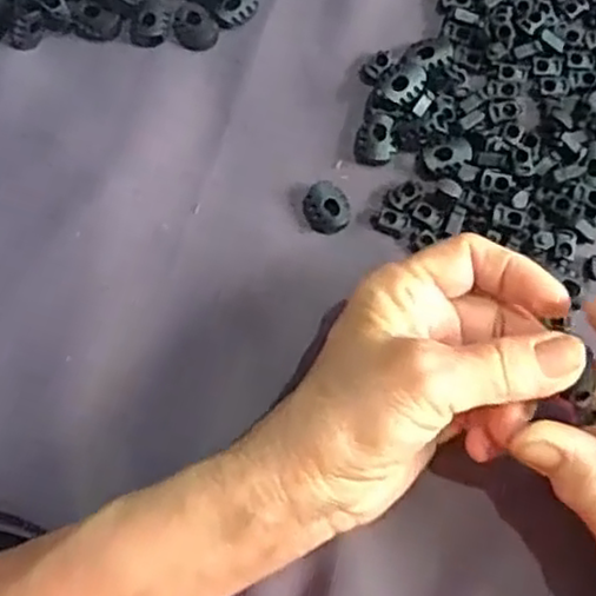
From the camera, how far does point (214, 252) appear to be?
32.6 cm

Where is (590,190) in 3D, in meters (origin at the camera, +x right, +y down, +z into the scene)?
(0.124, -0.046, 0.319)

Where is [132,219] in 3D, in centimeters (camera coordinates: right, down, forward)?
(-6.8, -3.4, 32.6)

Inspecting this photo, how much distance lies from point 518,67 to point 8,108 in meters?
0.231

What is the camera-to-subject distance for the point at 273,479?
0.846 feet

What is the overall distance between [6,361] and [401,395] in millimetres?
167

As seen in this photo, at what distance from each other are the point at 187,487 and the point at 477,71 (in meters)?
0.209

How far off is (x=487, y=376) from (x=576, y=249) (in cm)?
10.2

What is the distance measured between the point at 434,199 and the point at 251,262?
0.268 feet

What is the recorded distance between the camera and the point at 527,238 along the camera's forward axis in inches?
12.69

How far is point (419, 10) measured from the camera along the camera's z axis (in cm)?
34.9

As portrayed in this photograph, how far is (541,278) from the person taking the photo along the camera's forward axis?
280 mm

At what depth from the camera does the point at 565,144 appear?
1.061ft

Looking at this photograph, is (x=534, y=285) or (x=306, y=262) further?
(x=306, y=262)

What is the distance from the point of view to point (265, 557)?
27.0 cm

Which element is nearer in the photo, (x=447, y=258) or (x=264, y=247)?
(x=447, y=258)

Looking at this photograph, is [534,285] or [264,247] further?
[264,247]

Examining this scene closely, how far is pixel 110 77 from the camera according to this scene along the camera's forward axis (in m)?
0.344

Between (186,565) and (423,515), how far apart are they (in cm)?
9.3

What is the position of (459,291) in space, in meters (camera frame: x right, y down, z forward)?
(0.060, -0.003, 0.286)

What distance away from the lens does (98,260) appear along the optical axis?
1.060ft
